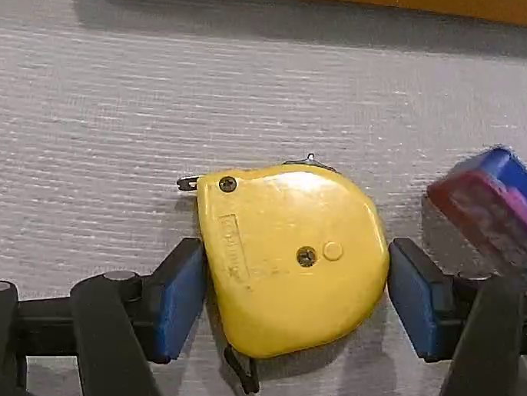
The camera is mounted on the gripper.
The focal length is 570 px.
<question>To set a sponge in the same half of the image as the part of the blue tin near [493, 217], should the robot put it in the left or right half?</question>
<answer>right</answer>
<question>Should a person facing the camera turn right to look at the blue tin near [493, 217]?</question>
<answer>no</answer>
